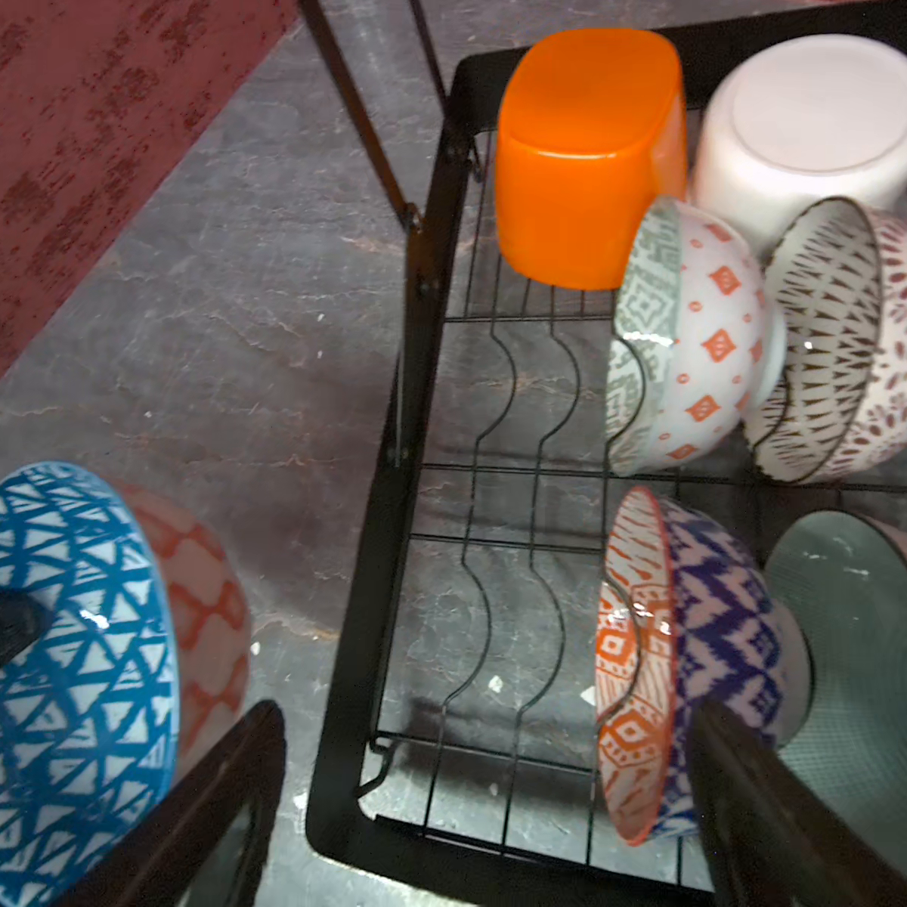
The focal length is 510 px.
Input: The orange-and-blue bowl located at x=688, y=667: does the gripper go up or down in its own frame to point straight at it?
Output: down
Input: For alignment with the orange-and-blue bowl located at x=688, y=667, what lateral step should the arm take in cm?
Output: 6.0 to the right
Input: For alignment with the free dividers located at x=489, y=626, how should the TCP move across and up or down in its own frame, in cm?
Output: 0.8 to the right, 11.3 down
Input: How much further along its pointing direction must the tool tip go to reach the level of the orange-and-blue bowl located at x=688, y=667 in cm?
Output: 3.8
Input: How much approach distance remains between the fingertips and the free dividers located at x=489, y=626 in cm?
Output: 13.4
